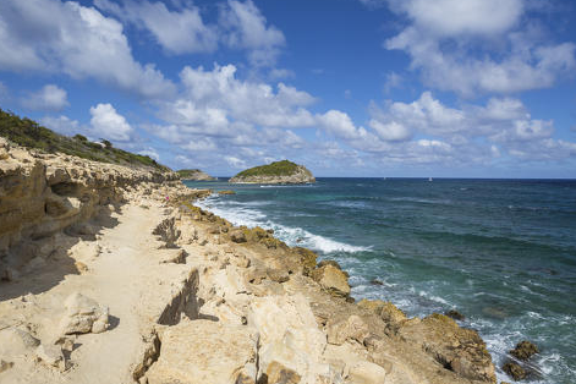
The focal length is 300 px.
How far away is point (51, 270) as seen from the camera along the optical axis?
7712 mm

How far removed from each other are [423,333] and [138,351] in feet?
30.5

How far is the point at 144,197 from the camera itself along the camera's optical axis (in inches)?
992

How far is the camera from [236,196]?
229 ft

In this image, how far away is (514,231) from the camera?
2899 cm

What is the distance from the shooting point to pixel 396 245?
2378cm

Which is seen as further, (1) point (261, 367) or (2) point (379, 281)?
(2) point (379, 281)

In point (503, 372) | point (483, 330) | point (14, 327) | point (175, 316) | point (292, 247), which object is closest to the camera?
point (14, 327)

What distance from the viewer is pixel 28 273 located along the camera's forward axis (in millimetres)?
7260

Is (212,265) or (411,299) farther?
(411,299)

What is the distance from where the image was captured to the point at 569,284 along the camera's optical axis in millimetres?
16004

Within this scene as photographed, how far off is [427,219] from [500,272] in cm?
1909

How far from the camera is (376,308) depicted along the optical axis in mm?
11971

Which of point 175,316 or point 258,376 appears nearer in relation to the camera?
point 258,376

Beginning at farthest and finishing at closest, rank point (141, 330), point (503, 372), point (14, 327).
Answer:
point (503, 372) → point (141, 330) → point (14, 327)

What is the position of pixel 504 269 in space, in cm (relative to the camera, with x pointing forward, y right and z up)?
(1819, 1357, -491)

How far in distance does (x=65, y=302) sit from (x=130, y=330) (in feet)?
4.57

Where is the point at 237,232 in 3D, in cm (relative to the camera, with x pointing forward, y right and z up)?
(2128, -345, -294)

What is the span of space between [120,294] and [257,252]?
1183cm

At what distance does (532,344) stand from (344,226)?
2176 cm

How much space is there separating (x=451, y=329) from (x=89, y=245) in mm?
12442

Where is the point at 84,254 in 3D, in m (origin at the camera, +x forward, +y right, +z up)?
(8.84, -5.75, -1.82)

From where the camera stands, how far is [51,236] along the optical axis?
9.04 metres
